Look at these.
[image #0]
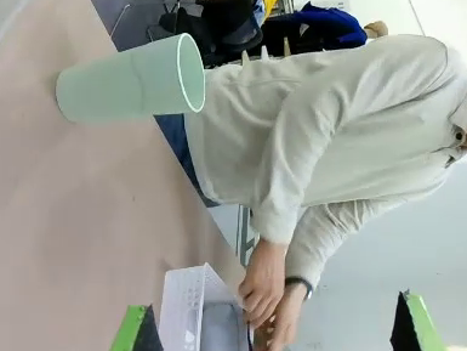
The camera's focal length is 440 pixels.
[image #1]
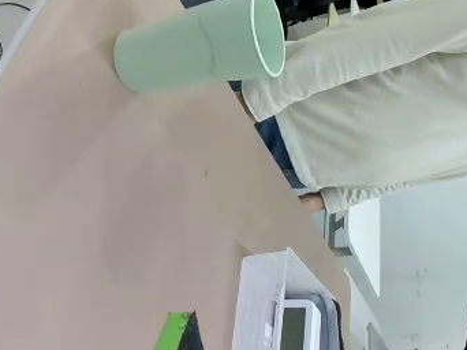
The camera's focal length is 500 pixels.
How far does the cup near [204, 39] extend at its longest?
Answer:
About 18 cm.
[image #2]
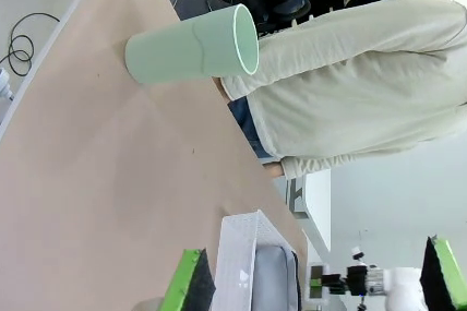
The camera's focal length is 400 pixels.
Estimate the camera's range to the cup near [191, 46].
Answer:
Roughly 44 cm.
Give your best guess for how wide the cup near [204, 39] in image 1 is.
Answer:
Close to 7 cm.
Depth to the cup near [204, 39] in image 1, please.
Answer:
Maybe 43 cm.
